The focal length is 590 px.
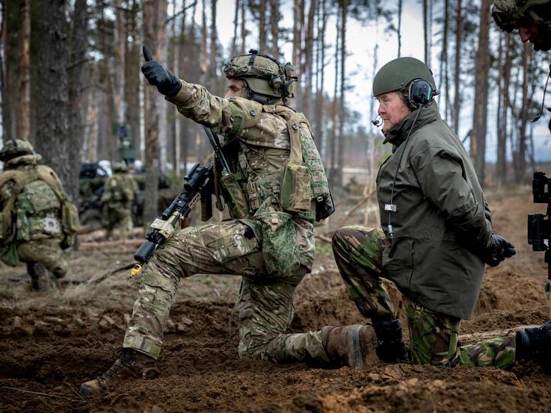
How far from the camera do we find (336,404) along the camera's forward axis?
280 centimetres

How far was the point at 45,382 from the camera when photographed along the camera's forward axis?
4.36 m

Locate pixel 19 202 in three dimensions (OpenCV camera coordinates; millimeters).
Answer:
(-3483, -51, 8093)

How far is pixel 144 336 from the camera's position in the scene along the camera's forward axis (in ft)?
13.2

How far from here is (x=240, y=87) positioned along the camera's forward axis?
15.9 ft

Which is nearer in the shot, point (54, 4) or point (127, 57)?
point (54, 4)

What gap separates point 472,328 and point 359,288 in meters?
1.90

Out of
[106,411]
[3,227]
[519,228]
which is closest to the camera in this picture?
[106,411]

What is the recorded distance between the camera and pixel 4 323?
6.30 meters

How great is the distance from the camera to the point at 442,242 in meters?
3.71

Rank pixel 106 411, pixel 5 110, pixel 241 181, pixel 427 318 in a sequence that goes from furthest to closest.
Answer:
pixel 5 110
pixel 241 181
pixel 427 318
pixel 106 411

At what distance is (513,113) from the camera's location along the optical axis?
28.6m

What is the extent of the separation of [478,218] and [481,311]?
345 cm

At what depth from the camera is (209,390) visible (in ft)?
11.3

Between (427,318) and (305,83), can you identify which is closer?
(427,318)

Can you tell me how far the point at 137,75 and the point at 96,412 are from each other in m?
28.7

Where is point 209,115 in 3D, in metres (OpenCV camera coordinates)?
(-0.45, -0.63, 4.10)

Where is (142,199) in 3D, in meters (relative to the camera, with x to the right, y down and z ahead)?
(-3.88, -0.22, 17.34)

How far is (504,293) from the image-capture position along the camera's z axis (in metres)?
7.13

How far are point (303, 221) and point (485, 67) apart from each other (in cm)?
1774

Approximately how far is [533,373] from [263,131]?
2.52 m

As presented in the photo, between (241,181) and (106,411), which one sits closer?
(106,411)

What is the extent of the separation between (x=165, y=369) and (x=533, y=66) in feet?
94.9
